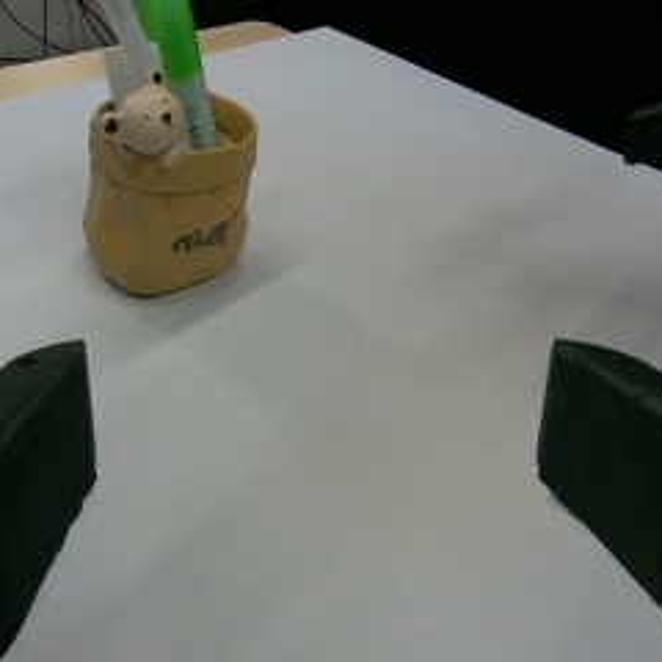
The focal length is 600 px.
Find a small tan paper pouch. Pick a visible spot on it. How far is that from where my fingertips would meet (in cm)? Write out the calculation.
Where the fingertips would meet: pixel (324, 365), depth: about 11.2 cm
Small tan paper pouch: pixel (166, 222), depth: about 26.9 cm
Ahead = object depth - fingertip depth = 26.9 - 11.2 = 15.7 cm
Right of the fingertips: about -5.6 cm
Down from the fingertips: about -5.5 cm
Straight-line distance = sqrt(ahead^2 + right^2 + down^2) = sqrt(15.7^2 + (-5.6)^2 + (-5.5)^2) = 17.6 cm
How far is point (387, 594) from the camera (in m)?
0.208
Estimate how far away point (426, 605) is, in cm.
20.7
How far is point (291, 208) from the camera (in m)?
0.381
